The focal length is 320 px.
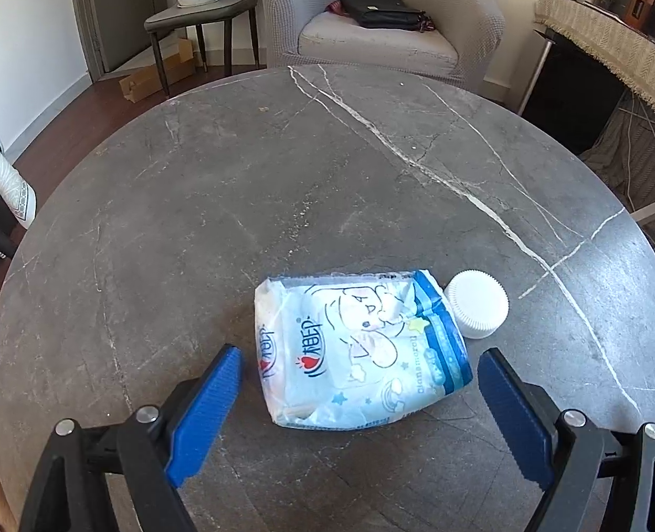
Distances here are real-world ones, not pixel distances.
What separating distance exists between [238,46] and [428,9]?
96.3 cm

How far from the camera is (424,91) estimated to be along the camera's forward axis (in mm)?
254

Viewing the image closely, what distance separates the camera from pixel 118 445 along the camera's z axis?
0.191ft

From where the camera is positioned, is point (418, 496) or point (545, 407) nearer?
point (545, 407)

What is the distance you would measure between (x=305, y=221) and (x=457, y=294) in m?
0.082

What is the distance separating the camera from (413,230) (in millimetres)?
161

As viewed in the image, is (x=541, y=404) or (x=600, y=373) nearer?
(x=541, y=404)

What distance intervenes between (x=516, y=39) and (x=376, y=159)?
1536 mm

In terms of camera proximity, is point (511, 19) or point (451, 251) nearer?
point (451, 251)

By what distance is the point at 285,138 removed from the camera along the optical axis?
20.1cm

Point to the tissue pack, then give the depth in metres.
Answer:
[356, 349], 0.106 metres

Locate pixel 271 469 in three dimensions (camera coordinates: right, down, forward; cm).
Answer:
(-2.2, 7.4, 10.0)

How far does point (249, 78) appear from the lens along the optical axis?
25.3cm

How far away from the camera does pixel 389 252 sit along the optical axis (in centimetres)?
15.3

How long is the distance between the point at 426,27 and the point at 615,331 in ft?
3.699

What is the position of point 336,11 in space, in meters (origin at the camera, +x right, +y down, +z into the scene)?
(0.006, -0.942, 0.925)

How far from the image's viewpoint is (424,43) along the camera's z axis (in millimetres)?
769

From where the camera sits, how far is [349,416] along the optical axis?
9.5cm
